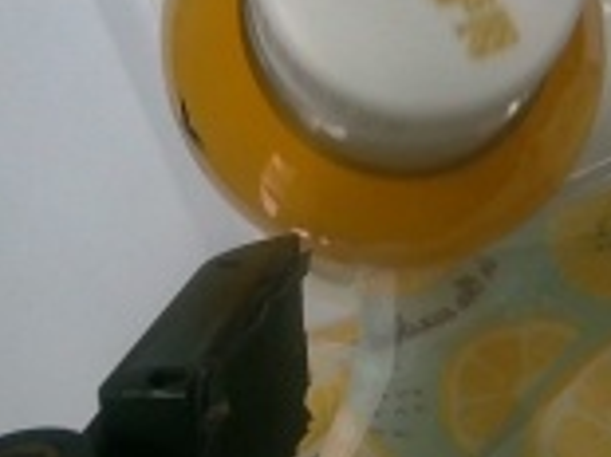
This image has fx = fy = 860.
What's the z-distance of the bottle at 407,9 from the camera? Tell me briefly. The depth is 7.3 centimeters.
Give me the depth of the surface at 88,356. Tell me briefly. It's 24.2 centimeters away.
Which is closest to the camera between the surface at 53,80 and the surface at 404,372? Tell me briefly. The surface at 404,372 is closest.
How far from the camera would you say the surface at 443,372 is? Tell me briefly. 17.0 centimeters.
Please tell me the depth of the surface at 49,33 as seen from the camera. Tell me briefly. 24.2 centimeters from the camera.
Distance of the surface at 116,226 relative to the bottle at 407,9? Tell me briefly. Looks like 18.0 centimeters.
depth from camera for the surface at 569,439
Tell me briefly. About 15.3 centimeters.
